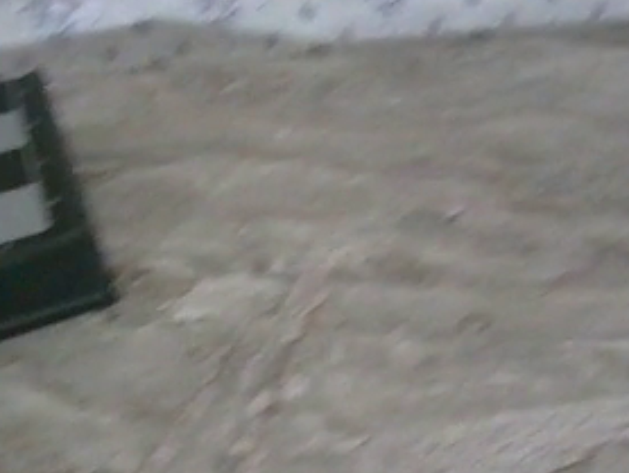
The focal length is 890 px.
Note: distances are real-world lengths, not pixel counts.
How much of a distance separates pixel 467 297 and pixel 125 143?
0.800 feet

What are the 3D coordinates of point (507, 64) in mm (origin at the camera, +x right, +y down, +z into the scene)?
(126, -110, 576)

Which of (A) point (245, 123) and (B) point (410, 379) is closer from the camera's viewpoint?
(B) point (410, 379)

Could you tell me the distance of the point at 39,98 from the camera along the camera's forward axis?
514mm

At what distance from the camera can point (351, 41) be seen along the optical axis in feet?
2.08

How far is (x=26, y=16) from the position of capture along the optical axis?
2.069ft

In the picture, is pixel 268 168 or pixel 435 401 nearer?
pixel 435 401

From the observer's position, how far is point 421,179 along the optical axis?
0.48 m

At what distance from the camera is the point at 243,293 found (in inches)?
16.81

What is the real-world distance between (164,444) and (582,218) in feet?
0.77

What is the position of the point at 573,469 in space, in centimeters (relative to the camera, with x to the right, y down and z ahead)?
(9.9, 8.9, 32.7)

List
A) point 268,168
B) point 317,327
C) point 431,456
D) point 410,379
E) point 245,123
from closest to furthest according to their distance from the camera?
1. point 431,456
2. point 410,379
3. point 317,327
4. point 268,168
5. point 245,123

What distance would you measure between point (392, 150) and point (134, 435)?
0.753ft

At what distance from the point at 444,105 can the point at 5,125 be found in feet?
0.83

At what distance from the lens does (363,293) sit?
41.8 centimetres

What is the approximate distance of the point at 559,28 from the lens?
621mm

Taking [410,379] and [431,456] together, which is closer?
[431,456]

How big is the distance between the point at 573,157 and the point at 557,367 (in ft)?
0.53

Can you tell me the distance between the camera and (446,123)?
52.7 centimetres

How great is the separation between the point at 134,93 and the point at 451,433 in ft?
1.14

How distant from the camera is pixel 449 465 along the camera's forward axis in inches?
13.20

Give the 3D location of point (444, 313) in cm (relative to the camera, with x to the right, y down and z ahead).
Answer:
(6.0, 3.6, 40.2)

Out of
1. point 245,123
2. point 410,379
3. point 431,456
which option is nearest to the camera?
point 431,456
